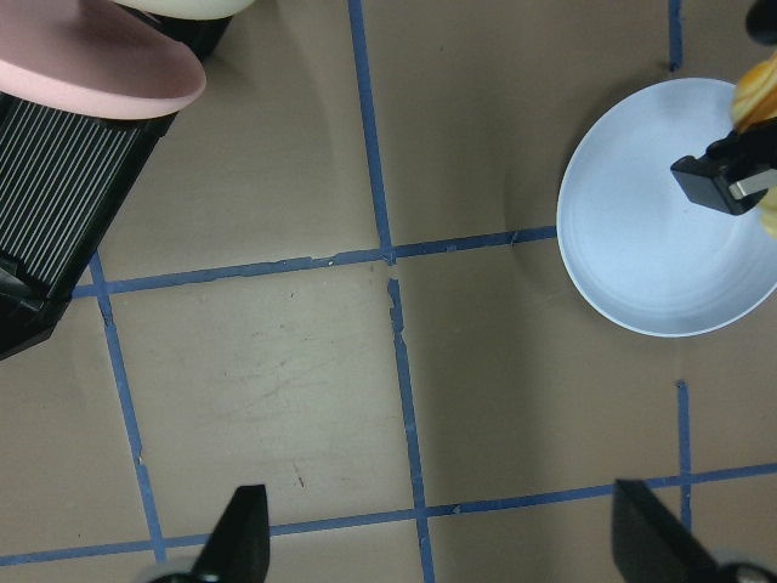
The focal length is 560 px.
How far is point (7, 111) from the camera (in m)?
0.428
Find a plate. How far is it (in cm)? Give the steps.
Position in the image: (670, 266)
Endpoints: (627, 98), (693, 335)
Span in the image = sqrt((693 - 627)^2 + (335 - 98)^2) = 246 px
True span: about 19.5 cm
Distance from the camera = focal length * true span / span in the image = 560 * 19.5 / 246 = 44.4 cm
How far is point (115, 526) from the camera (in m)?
0.506
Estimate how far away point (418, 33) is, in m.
0.432
